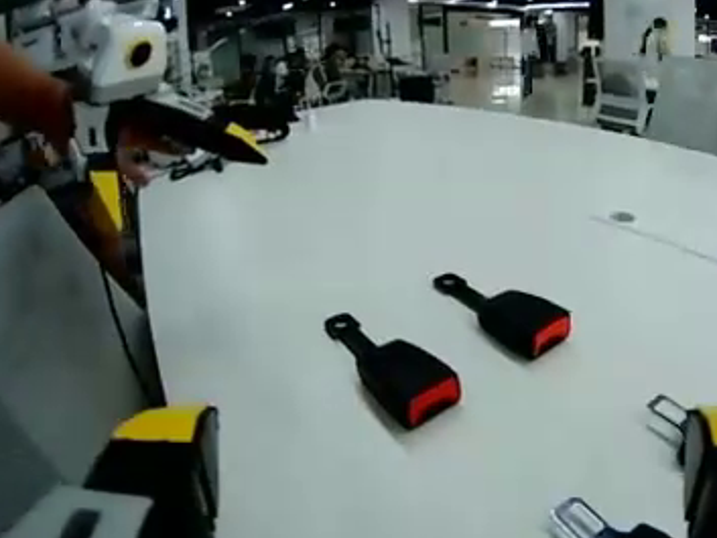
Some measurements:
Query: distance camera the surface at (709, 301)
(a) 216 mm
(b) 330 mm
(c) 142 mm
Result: (b) 330 mm
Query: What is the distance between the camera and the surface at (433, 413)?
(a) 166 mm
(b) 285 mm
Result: (b) 285 mm
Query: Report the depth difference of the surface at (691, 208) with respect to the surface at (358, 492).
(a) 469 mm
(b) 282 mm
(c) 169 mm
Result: (b) 282 mm
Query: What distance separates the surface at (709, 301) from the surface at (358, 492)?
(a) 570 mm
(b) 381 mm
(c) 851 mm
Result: (b) 381 mm
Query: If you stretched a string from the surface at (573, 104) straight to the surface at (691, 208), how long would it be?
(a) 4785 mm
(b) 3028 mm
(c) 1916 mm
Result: (a) 4785 mm
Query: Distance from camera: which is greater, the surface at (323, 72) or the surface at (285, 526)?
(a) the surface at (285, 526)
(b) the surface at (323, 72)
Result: (b) the surface at (323, 72)
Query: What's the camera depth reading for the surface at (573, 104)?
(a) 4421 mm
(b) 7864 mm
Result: (a) 4421 mm
